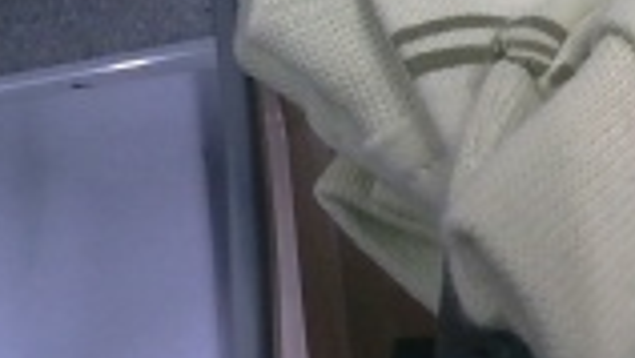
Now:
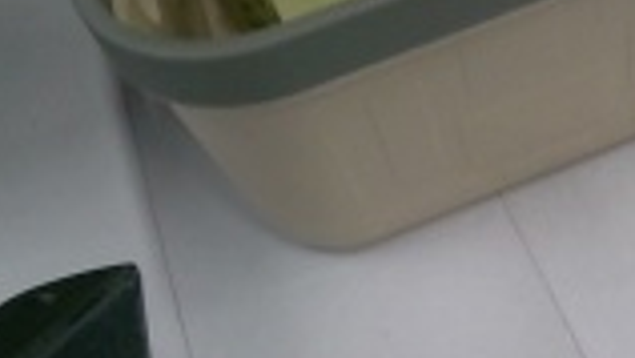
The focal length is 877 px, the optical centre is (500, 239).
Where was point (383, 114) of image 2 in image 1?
out of view
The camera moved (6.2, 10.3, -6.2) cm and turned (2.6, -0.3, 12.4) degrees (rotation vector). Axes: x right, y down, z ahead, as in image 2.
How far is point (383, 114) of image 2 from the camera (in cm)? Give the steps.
In image 1: out of view, so can't triangulate
Depth by eye ≈ 18.7 cm
